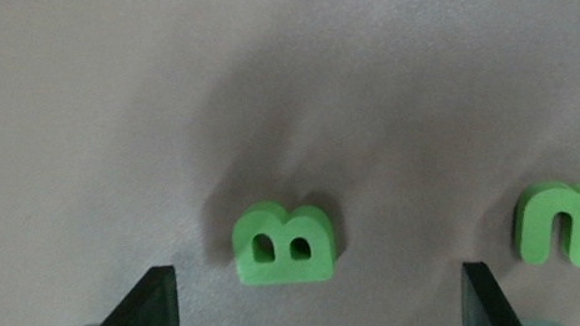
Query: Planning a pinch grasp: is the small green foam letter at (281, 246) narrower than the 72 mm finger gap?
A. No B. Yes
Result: B
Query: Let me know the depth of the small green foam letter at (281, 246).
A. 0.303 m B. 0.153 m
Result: B
